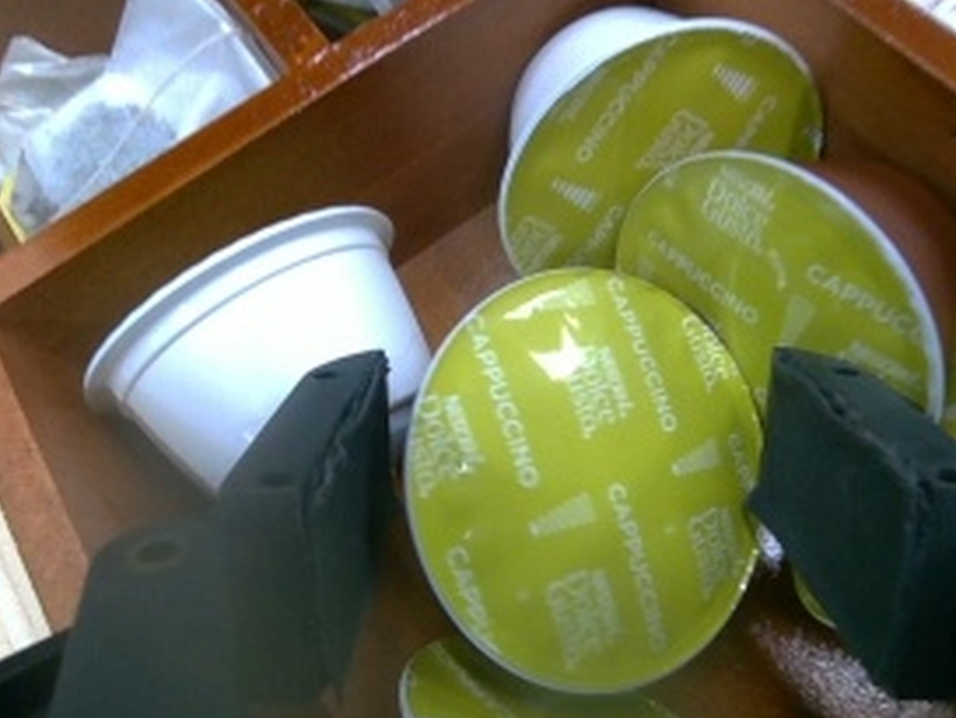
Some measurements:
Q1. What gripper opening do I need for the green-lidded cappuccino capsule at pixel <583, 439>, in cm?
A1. 4 cm

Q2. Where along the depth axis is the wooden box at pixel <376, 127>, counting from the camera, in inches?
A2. 5 in

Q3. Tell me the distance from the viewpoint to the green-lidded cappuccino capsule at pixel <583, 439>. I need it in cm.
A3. 10 cm

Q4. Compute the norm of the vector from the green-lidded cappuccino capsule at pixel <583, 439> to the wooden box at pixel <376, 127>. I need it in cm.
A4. 6 cm

